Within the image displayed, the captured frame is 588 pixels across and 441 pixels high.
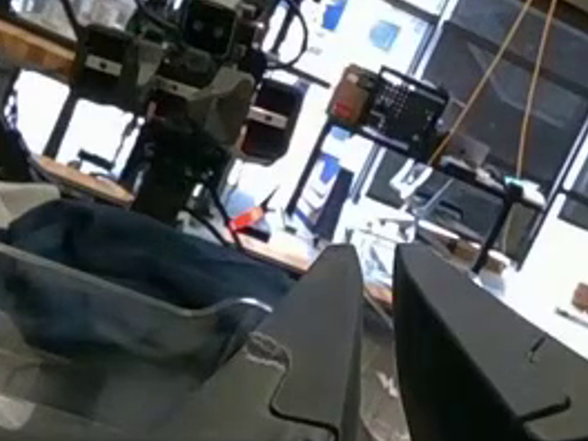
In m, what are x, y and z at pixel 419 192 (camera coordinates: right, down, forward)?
(0.808, -0.183, 4.627)

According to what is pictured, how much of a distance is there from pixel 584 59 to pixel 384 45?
1.344 meters

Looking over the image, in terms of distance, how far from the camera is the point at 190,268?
0.531m

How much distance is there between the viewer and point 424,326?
3.41 inches

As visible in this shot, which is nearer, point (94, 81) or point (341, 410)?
point (341, 410)

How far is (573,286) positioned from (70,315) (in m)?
5.138

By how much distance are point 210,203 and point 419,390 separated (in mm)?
688

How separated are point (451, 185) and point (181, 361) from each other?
4.339 metres

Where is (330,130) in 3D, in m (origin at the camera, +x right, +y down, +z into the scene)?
(0.225, -0.552, 4.374)

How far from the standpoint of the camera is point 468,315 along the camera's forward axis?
0.267ft

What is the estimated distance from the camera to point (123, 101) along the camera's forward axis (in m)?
0.579

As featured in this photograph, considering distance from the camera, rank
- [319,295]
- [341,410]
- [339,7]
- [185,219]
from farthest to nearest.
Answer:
1. [339,7]
2. [185,219]
3. [319,295]
4. [341,410]

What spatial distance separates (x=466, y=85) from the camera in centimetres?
472.1

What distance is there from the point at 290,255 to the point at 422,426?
81.7cm

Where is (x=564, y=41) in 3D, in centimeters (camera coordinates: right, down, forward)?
(179.3, -118.5, 464.3)

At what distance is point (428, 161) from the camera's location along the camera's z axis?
4294mm

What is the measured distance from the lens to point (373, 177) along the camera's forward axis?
180.46 inches

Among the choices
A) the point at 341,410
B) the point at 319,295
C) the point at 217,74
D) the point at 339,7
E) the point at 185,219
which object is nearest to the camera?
the point at 341,410

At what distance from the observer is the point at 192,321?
0.419 metres

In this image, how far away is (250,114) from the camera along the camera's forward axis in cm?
59.1

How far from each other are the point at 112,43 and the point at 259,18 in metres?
0.132

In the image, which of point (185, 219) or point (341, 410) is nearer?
point (341, 410)

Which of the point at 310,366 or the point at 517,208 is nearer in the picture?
the point at 310,366
